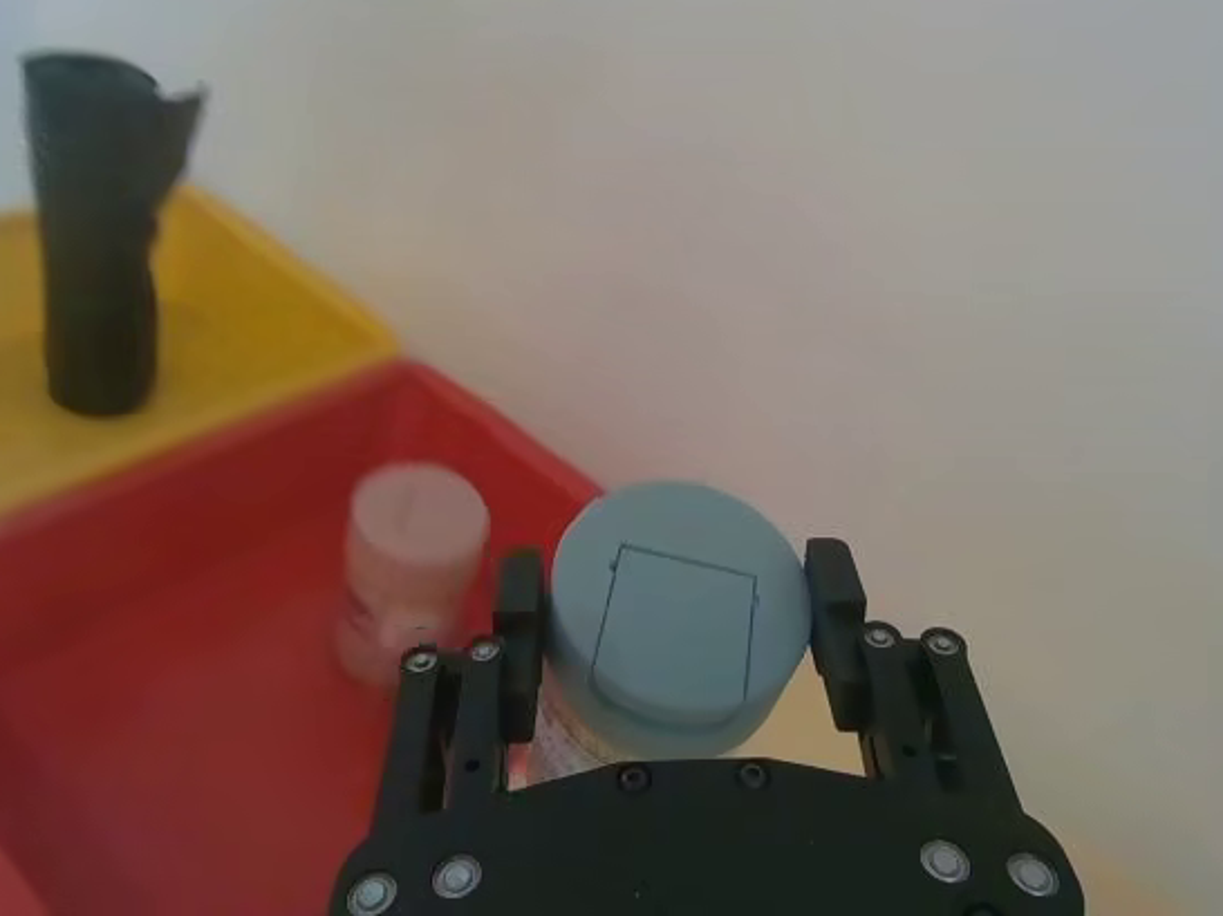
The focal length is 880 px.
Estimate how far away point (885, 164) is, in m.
0.325
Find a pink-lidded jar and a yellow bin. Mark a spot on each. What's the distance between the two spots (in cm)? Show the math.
Pink-lidded jar: at (417, 536), depth: about 30.5 cm
Yellow bin: at (258, 332), depth: about 47.2 cm
Offset across the image: about 15.0 cm
Depth offset = 47.2 - 30.5 = 16.7 cm
Total distance = sqrt(offset across the image^2 + depth offset^2) = sqrt(15.0^2 + 16.7^2) = 22.4 cm
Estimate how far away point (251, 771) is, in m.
0.299
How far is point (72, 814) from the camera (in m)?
0.273
